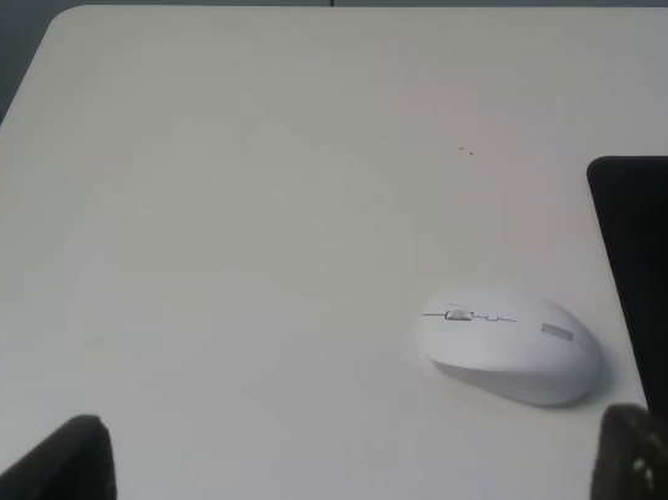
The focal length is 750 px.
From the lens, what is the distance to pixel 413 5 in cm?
78.0

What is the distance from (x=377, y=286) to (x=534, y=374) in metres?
0.11

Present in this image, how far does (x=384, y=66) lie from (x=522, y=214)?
0.19 m

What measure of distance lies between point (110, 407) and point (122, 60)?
0.33m

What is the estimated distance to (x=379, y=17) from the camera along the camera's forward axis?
0.67 meters

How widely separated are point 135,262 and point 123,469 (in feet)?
0.47

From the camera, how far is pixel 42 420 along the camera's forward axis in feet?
1.36

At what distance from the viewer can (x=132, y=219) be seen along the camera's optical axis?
51.5 cm

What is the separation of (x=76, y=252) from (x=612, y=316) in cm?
34.3

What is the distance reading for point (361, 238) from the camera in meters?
0.50

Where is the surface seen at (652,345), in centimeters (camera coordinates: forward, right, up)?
(43.9, 18.3, -5.5)

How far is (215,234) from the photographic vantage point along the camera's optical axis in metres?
0.51

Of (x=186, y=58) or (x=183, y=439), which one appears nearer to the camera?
(x=183, y=439)

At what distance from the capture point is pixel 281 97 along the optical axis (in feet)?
1.97

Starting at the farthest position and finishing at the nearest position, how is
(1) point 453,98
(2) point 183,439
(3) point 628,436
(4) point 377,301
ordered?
(1) point 453,98 > (4) point 377,301 > (2) point 183,439 > (3) point 628,436

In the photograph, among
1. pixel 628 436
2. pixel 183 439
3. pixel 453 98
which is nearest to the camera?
pixel 628 436

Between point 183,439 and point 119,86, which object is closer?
point 183,439

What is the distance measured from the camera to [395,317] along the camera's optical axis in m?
0.46

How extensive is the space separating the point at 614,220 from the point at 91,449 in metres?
0.46

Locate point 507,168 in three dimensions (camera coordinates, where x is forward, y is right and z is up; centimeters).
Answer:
(54.5, 12.5, 5.9)

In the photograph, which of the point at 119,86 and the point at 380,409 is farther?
the point at 119,86

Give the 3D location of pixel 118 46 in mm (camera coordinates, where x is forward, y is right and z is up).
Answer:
(649, -187, 177)

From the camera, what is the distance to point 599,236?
19.80 inches
